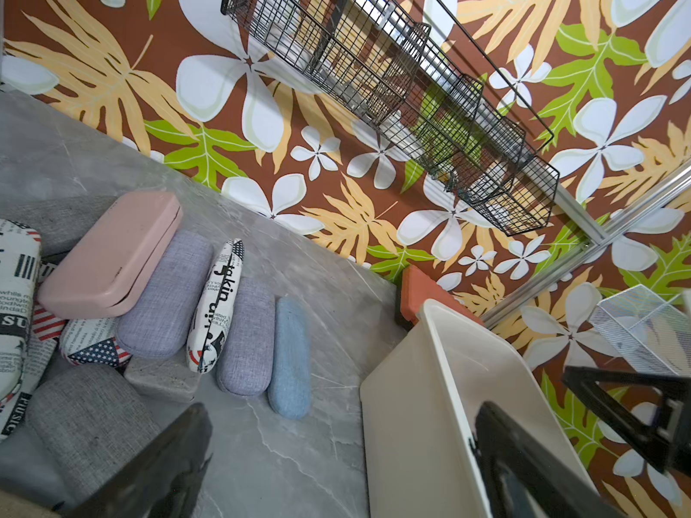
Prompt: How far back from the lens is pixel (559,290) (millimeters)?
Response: Roughly 806 mm.

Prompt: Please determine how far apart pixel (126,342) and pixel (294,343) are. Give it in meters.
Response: Roughly 0.191 m.

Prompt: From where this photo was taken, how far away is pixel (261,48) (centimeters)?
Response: Roughly 45.5 cm.

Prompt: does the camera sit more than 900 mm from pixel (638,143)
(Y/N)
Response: N.

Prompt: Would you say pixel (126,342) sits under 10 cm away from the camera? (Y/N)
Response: N.

